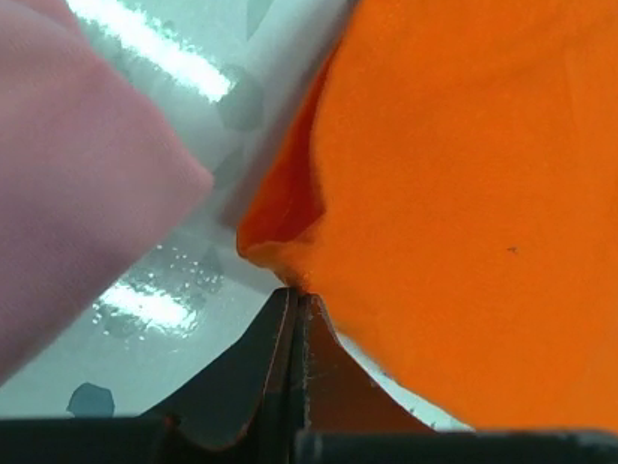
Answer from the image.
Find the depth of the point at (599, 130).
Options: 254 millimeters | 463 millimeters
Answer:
254 millimeters
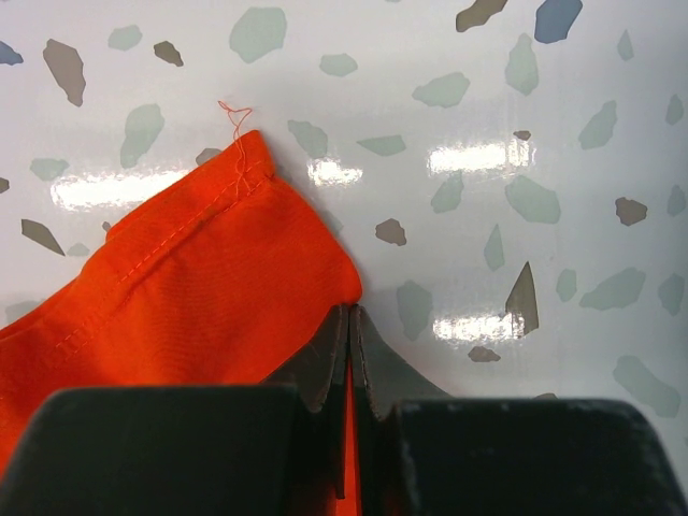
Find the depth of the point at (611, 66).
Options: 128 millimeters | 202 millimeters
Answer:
128 millimeters
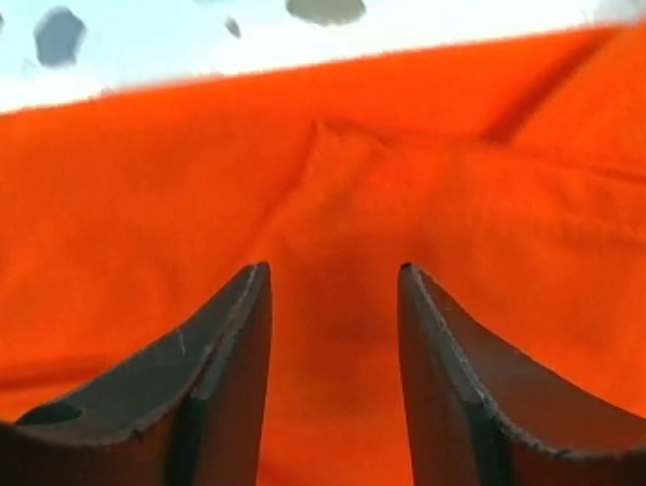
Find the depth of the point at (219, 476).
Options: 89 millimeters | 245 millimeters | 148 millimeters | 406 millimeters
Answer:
89 millimeters
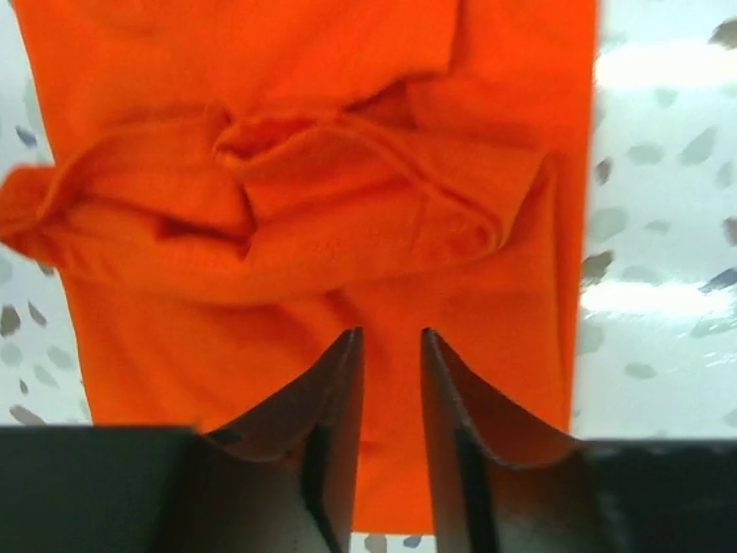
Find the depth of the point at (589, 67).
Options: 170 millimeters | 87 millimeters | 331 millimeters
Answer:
170 millimeters
